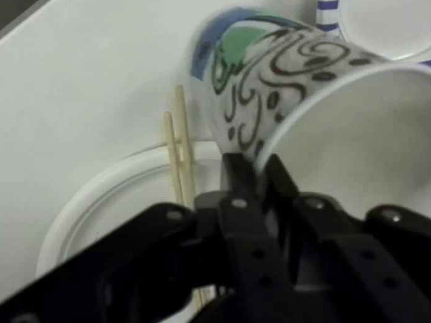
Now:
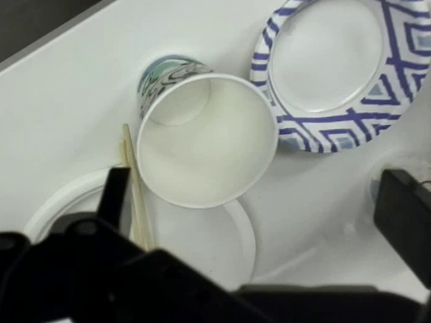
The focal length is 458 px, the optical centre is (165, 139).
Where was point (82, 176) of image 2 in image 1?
[115, 162]
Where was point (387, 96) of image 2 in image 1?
out of view
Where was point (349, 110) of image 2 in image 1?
out of view
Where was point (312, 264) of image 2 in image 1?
hidden
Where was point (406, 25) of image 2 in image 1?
out of view
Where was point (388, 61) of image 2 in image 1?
out of view
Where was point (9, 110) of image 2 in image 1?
[13, 91]
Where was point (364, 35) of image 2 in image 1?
out of view
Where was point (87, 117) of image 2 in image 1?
[109, 92]
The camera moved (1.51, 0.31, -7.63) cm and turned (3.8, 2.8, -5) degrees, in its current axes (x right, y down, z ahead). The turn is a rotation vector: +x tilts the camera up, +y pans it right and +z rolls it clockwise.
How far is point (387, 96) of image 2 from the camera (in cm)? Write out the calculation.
Match in image 1: out of view, so can't triangulate
Depth ≈ 38.8 cm
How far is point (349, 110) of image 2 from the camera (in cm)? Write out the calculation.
Match in image 1: out of view, so can't triangulate
Depth ≈ 40.2 cm
